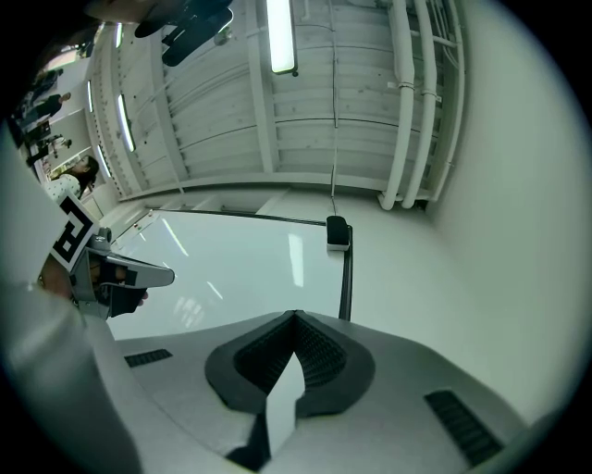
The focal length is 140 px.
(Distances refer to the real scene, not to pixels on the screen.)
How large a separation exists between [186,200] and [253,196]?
4.154 feet

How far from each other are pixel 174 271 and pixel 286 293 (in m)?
0.321

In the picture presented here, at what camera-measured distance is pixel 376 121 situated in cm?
95.7

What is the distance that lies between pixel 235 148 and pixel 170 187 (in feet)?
5.138

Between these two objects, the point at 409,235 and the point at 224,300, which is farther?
the point at 409,235

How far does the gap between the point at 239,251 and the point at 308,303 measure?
0.226 meters

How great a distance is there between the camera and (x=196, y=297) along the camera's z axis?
0.255m

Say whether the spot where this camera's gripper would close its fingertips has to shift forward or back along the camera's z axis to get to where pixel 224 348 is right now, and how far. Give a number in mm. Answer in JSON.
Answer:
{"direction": "back", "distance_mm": 47}

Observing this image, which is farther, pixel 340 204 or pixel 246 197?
pixel 246 197

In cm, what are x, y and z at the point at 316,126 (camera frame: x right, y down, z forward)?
(20.0, -108.8, 113.6)

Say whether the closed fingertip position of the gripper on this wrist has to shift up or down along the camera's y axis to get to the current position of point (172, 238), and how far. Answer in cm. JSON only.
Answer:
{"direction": "up", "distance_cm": 5.4}

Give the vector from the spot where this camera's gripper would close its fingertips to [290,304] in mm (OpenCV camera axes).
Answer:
(-3, 68, 137)

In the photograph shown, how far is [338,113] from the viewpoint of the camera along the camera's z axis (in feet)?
3.305

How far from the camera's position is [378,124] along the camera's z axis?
96.4 cm

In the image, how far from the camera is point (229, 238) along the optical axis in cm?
40.2

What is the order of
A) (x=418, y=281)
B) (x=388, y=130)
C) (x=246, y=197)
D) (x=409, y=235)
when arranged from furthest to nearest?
1. (x=246, y=197)
2. (x=388, y=130)
3. (x=409, y=235)
4. (x=418, y=281)

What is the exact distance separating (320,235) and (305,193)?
3.737 feet

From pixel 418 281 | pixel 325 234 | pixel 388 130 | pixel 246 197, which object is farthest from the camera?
pixel 246 197

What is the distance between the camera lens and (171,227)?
0.482 m

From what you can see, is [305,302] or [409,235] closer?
[305,302]

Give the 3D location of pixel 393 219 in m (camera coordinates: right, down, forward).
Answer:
(0.802, -0.153, 1.011)

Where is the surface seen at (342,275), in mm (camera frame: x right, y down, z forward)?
(99, 78, 284)

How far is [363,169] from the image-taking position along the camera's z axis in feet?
4.208

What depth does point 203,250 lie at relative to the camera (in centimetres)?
36.7

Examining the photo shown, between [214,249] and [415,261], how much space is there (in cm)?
99.6

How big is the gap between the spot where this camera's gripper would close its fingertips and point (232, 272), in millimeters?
246

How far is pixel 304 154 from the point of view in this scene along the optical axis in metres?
1.348
